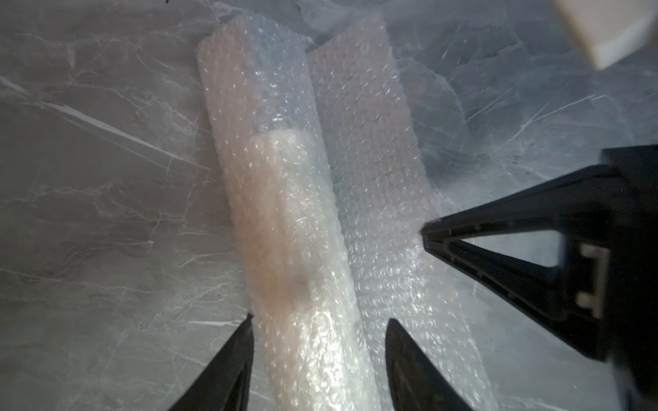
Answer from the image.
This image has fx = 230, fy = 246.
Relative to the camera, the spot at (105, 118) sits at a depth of 18.2 cm.
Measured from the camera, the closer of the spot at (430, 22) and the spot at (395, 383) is the spot at (395, 383).
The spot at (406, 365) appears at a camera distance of 7.4 cm.
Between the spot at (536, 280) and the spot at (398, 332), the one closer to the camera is the spot at (398, 332).
